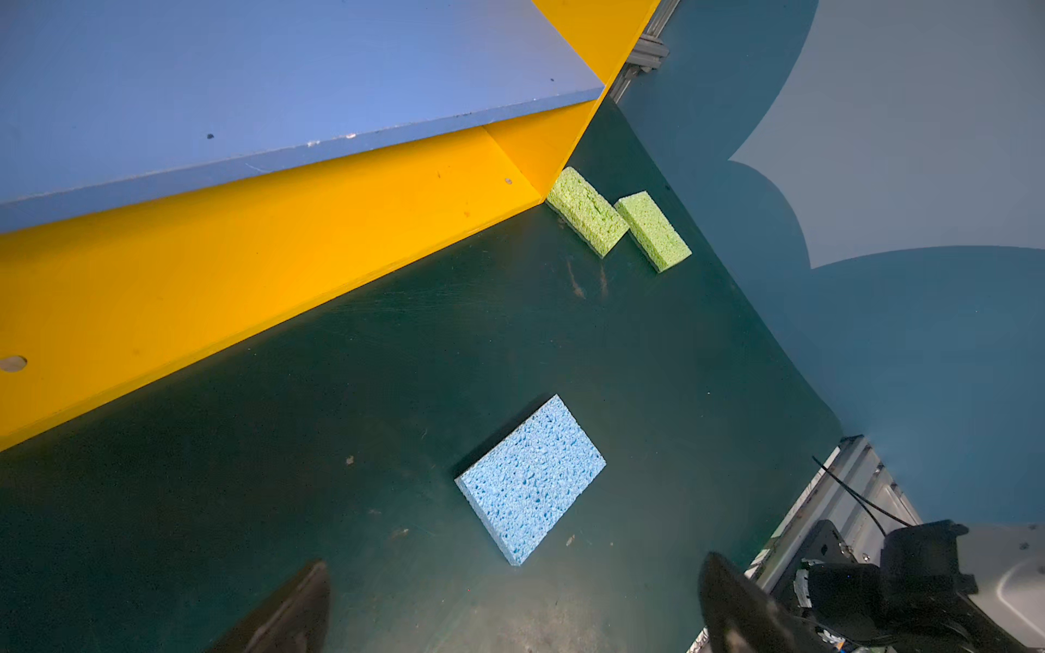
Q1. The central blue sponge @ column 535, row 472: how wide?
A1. 7.4 cm.

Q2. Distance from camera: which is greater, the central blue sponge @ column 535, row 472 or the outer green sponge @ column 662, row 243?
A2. The outer green sponge.

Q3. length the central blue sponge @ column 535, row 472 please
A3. 11.7 cm.

